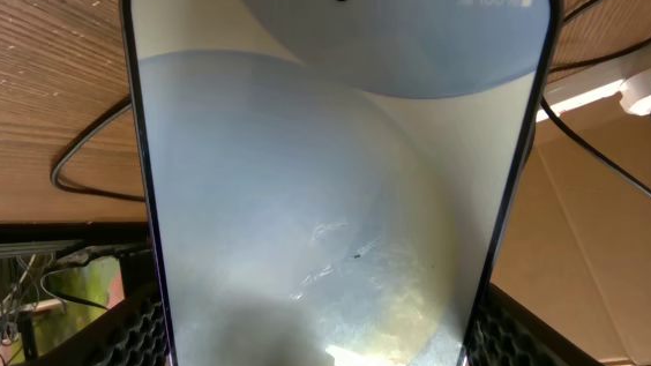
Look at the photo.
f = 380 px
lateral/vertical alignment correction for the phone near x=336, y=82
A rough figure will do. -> The in-plane displacement between the gripper axis and the phone amounts to 1 centimeter right and 6 centimeters up.
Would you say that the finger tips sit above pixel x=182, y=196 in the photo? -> No.
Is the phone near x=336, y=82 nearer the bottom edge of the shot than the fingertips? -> No.
